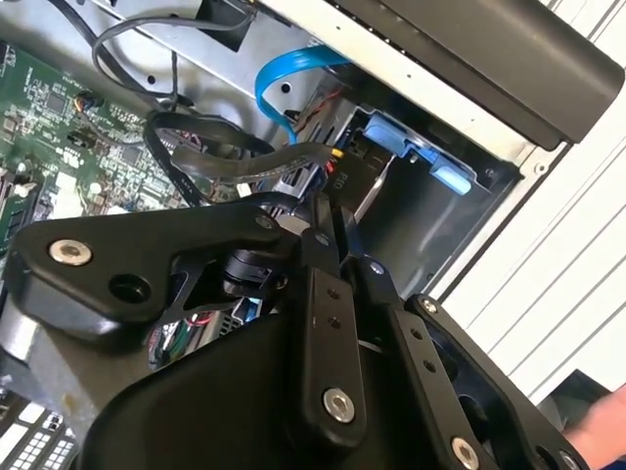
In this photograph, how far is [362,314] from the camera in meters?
0.11

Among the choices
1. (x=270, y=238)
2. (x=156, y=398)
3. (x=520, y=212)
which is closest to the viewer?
(x=156, y=398)

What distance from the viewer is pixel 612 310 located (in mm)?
370

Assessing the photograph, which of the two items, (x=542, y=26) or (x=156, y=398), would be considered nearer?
(x=156, y=398)

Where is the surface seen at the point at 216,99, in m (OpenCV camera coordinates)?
(-0.070, -0.099, 0.285)

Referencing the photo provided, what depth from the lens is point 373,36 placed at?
0.13 m

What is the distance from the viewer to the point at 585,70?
5.25 inches

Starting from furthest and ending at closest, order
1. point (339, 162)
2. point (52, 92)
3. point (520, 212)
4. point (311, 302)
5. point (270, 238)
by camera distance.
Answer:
point (520, 212), point (52, 92), point (339, 162), point (270, 238), point (311, 302)

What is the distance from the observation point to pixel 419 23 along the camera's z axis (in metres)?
0.12

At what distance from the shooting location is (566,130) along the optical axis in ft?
0.45

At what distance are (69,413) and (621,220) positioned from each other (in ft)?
1.35

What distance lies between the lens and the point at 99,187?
0.982ft

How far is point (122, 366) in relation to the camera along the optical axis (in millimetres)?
67

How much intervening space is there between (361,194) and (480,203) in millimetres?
51

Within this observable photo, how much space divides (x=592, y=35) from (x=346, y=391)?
1.094ft

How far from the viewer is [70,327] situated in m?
0.07

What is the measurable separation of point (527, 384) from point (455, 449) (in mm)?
416

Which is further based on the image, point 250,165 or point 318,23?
point 250,165

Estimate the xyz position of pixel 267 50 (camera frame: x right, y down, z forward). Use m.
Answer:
(-0.022, -0.091, 0.192)

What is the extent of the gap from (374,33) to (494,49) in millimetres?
41

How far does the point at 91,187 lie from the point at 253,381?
0.28m

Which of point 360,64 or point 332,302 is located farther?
point 360,64

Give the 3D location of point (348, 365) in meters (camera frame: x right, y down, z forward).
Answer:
(0.007, 0.026, 0.075)
